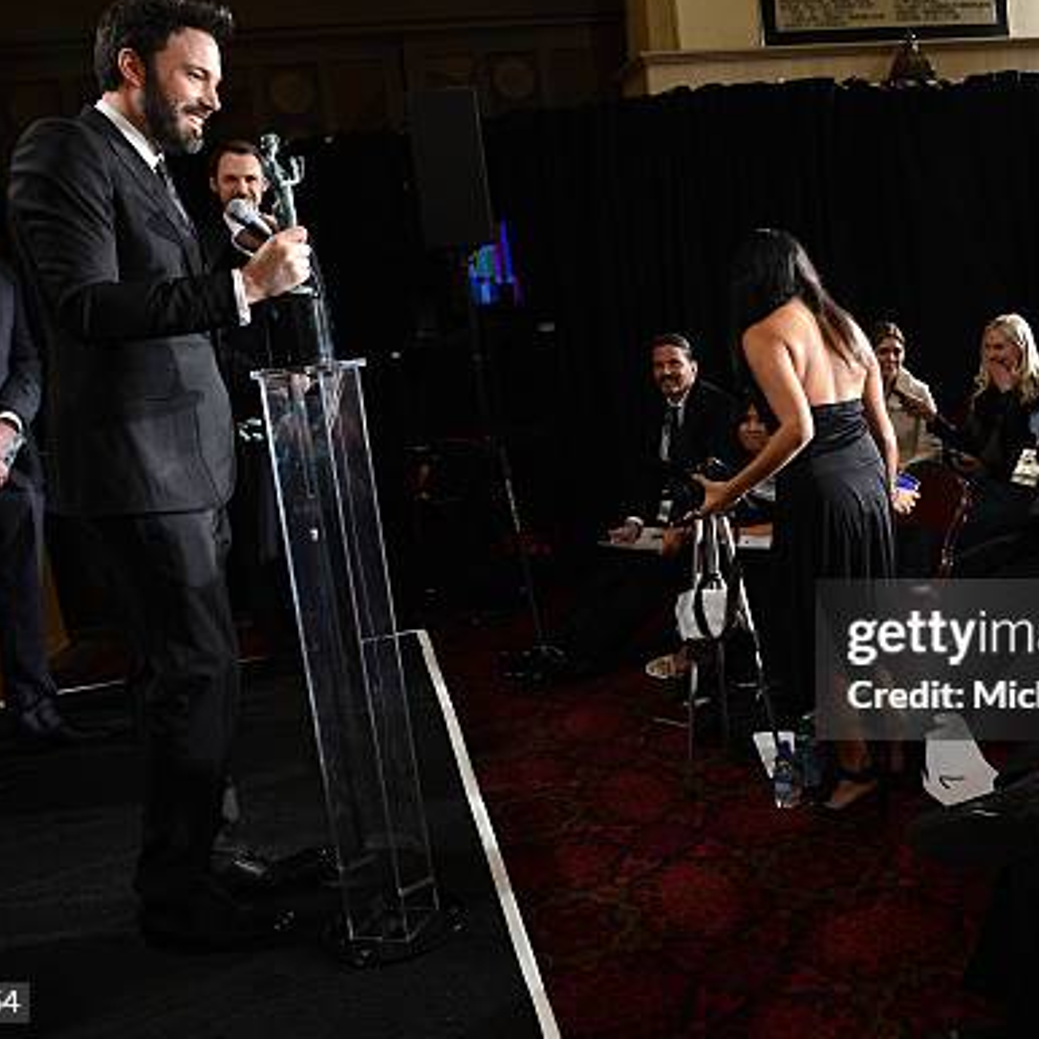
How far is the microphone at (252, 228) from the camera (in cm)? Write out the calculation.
Edge pixels: (227, 203), (270, 239)
Actual size parallel to the image plane ≈ 9.4 cm
Size in pixels = √((270 − 227)² + (239 − 203)²) = 56 px
Focal length ≈ 1230 px
Depth = focal length × actual size / size in pixels = 1230 × 9.4 / 56 = 206.5 cm
